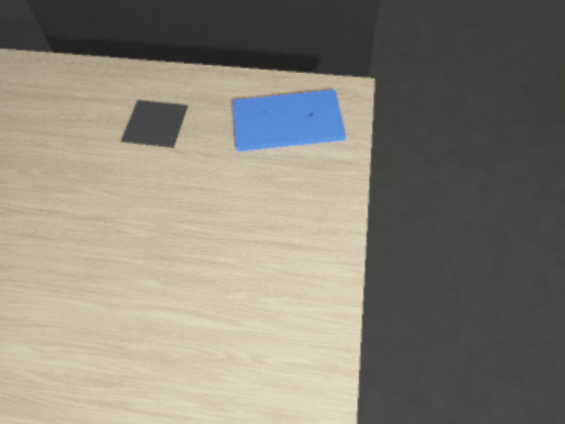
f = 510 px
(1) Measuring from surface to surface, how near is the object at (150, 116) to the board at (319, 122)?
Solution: 3.4 in.
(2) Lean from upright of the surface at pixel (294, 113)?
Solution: 90 degrees.
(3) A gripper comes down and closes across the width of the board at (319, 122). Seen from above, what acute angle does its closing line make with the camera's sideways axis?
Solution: 86 degrees.
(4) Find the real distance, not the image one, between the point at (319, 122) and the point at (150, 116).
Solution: 12.2 in.
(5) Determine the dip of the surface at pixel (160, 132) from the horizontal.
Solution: 0 degrees.
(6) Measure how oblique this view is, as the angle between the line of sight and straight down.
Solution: 29 degrees.
